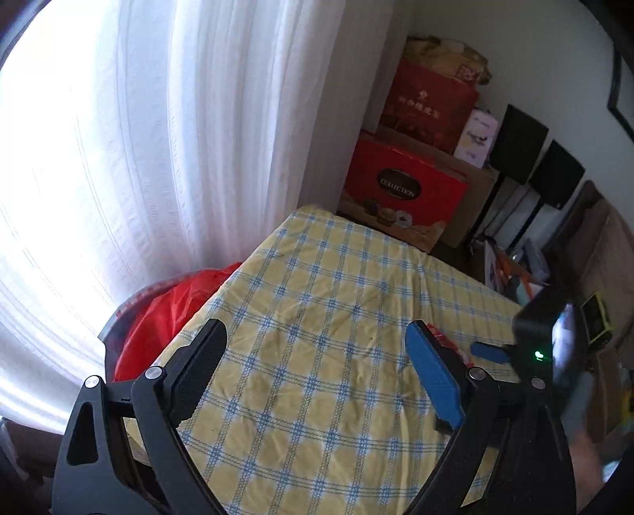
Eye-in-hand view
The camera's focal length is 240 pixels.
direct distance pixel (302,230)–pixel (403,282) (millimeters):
156
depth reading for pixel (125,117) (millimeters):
187
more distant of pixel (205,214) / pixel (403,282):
pixel (205,214)
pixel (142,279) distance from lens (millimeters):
370
